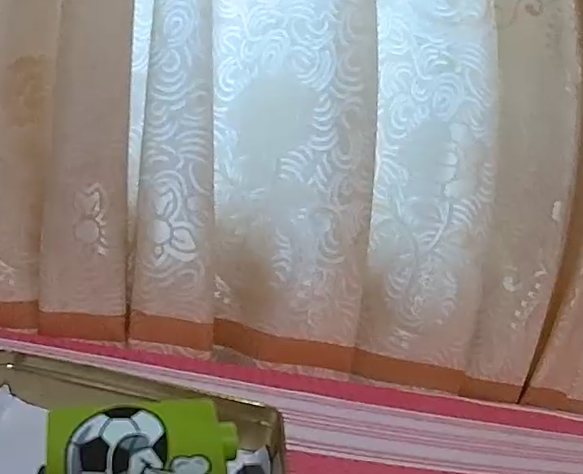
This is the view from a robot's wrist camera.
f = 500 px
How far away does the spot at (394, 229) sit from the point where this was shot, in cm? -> 54.2
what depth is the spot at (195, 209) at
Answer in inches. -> 18.7
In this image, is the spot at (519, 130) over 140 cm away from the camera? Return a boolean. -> false
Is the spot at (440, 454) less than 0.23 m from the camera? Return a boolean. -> false
